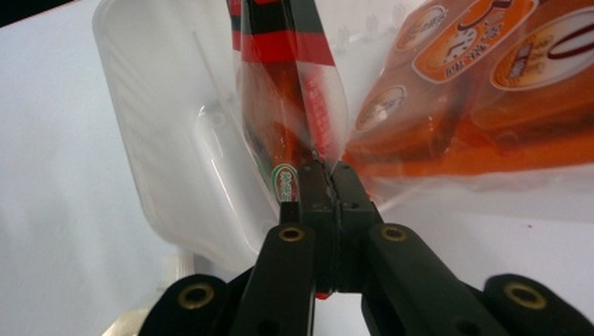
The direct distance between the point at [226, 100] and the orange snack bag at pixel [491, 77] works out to 0.165 meters.
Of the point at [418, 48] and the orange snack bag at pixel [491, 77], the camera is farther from the point at [418, 48].
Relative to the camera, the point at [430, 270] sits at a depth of 0.060 meters.
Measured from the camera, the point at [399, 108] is 0.154 meters away.
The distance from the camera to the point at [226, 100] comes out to 0.222 meters.
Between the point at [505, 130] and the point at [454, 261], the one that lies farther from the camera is the point at [454, 261].
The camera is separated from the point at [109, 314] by 0.171 meters.
